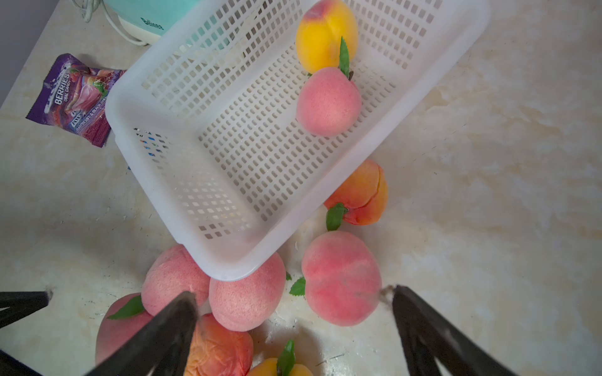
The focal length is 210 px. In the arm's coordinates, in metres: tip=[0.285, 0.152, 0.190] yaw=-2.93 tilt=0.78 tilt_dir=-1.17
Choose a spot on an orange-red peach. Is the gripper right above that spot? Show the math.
Orange-red peach: pixel (361, 195)
Going straight down, the gripper lands at: (316, 276)
Error right in the picture ≈ 0.047 m
Error up in the picture ≈ 0.072 m
Picture right, in the arm's axes = (cos(yaw), sin(yaw)) = (cos(-2.93), sin(-2.93)) = (-0.978, -0.210)
Picture up, in the arm's axes = (-sin(yaw), cos(yaw)) = (0.210, -0.978)
Move = error right × picture right + error up × picture up = 0.047 × (-0.978, -0.210) + 0.072 × (0.210, -0.978) = (-0.031, -0.080) m
Target = tip + move = (0.285, 0.152) + (-0.031, -0.080) = (0.254, 0.072) m
Distance to move = √((-0.031)² + (-0.080)²) = 0.086 m
Lined up (within 0.02 m)? 0.086 ≥ 0.02, so no
